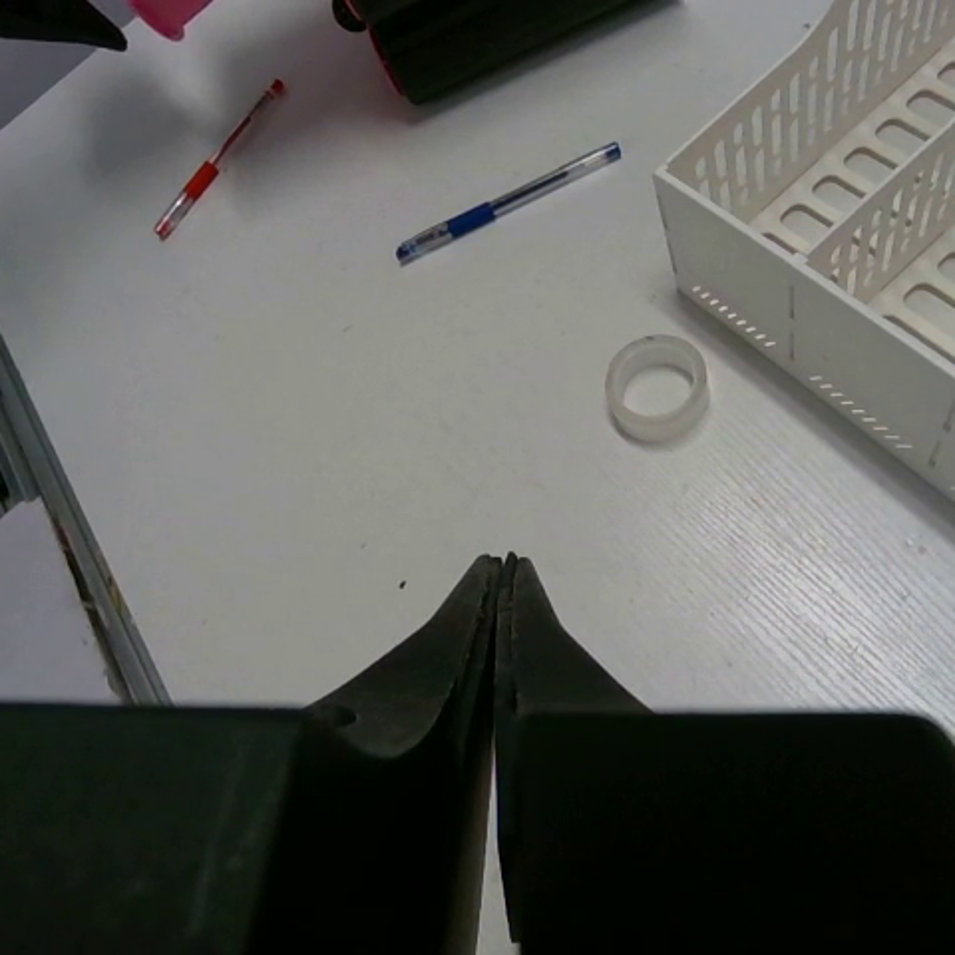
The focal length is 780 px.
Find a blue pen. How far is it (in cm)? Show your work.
Location: (438, 237)
Edges: (396, 256), (619, 151)
Apparent size = sqrt((619 - 396)^2 + (256 - 151)^2) = 246 px
Actual size: about 15.1 cm
Distance from the camera = focal length * actual size / apparent size = 780 * 15.1 / 246 = 47.9 cm
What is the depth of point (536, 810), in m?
0.031
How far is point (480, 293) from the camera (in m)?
0.463
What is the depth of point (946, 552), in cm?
33.7
